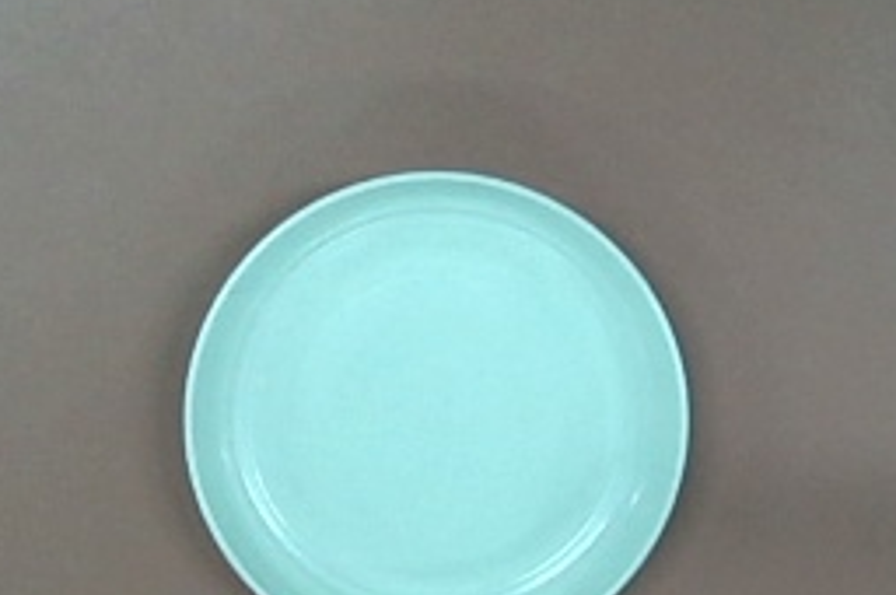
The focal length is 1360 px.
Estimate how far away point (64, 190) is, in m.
0.540
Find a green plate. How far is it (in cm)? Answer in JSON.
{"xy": [435, 397], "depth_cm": 55.4}
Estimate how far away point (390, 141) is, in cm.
54.0
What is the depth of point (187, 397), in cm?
53.4
